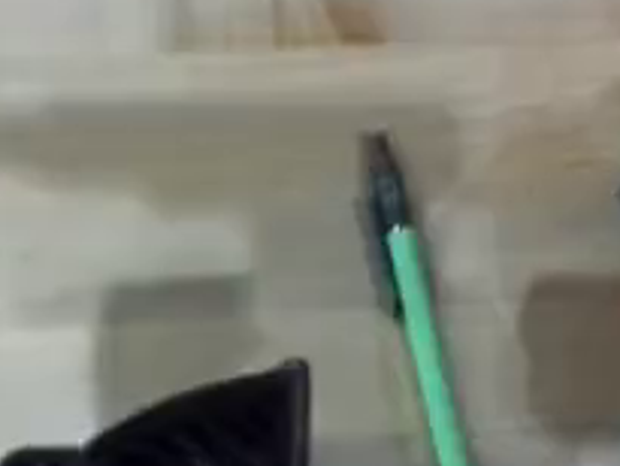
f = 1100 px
Q1. Report the depth value at point (179, 52). (in millimeters) A rough figure will do.
A1. 387 mm, roughly.

Q2. What's the distance to point (548, 301) from the camera position (millimeters)? A rough figure will do.
A2. It's about 401 mm away.

Q3. Tell me how far it is between point (116, 367) and point (352, 152). (in millimeters) A rough figure will do.
A3. Looks like 112 mm.

Q4. Where along the depth axis is point (494, 77), counting from the camera (millimeters)? A rough figure will do.
A4. Estimated at 401 mm.

Q5. Estimate how far from the lens point (179, 210) is. (in millimeters) A rough figure will do.
A5. That's 384 mm.

Q6. Work out how far point (352, 152) is from the camera's viewpoint. (in millimeters) A rough figure will do.
A6. 393 mm from the camera.

Q7. the depth at point (488, 328) (millimeters)? A rough figure will do.
A7. Its depth is about 397 mm.

